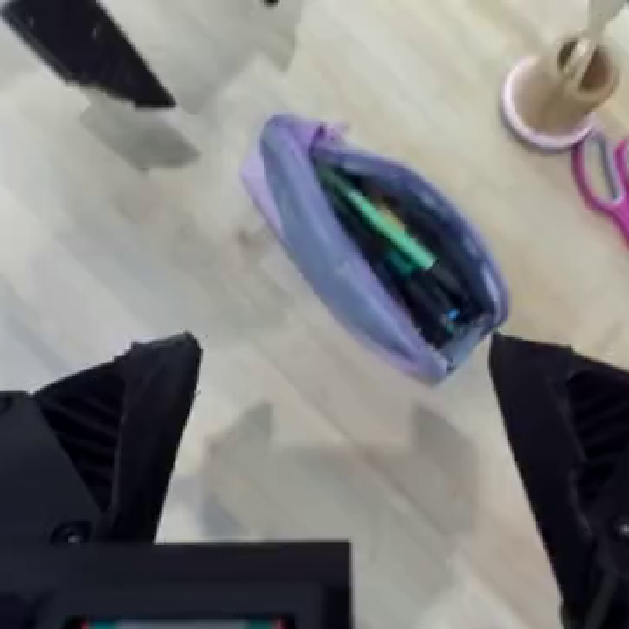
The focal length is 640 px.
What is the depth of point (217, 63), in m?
0.504
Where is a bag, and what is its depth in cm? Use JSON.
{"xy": [301, 142], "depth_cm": 40.4}
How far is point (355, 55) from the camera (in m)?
0.522
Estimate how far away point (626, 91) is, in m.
0.552
